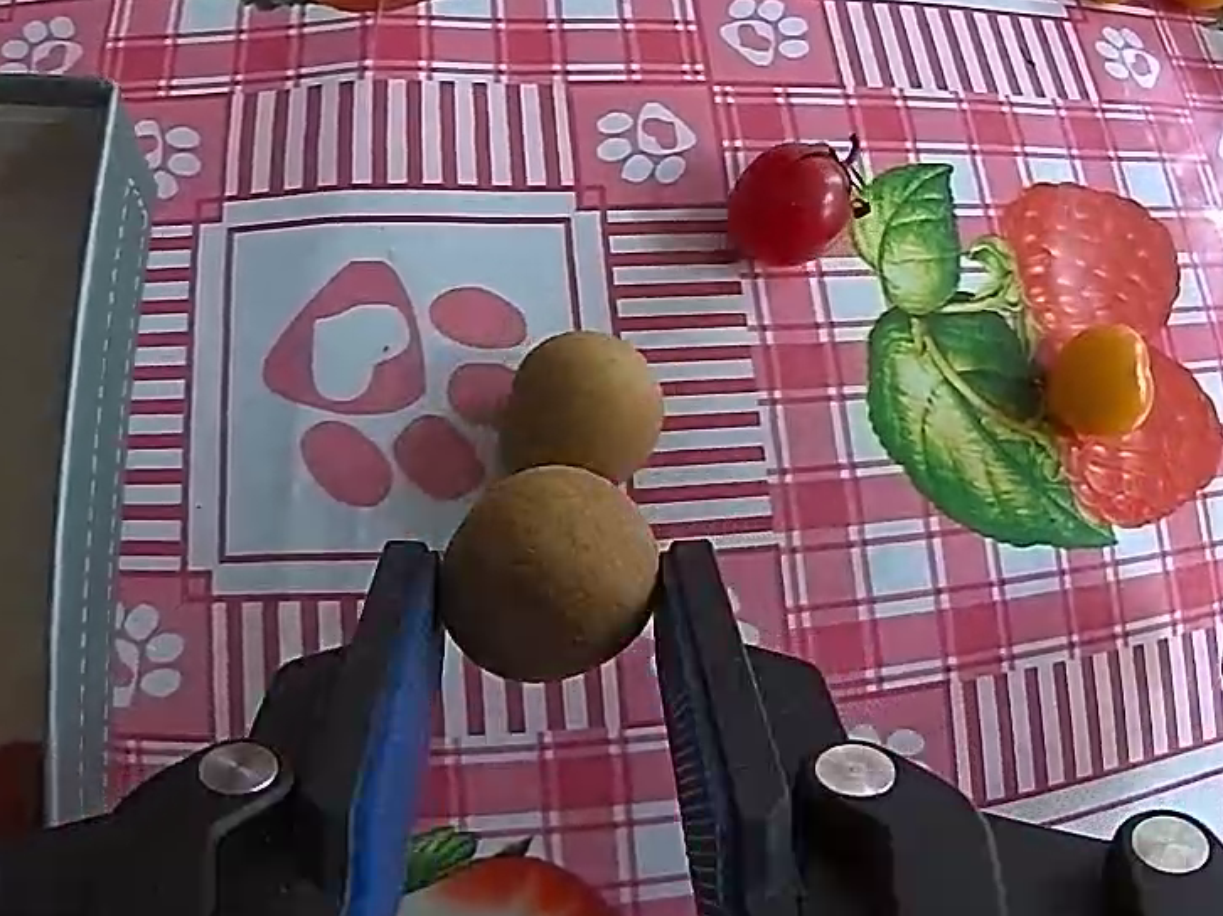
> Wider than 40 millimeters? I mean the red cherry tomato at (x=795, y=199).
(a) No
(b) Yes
(a) No
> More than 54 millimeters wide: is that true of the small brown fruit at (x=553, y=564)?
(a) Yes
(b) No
(b) No
